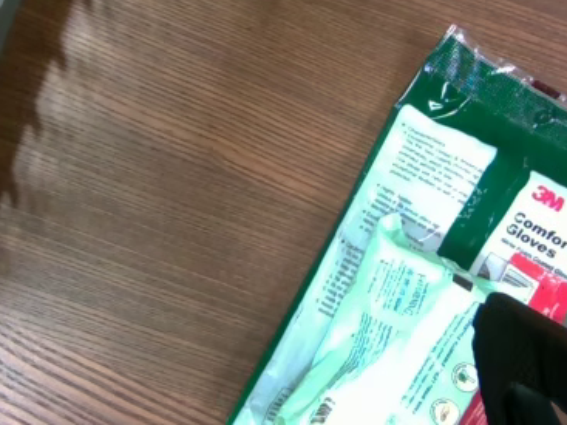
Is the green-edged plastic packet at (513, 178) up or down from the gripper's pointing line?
Shift down.
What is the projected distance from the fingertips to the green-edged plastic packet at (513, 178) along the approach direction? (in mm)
150 mm or so.
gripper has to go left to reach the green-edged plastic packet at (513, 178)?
no
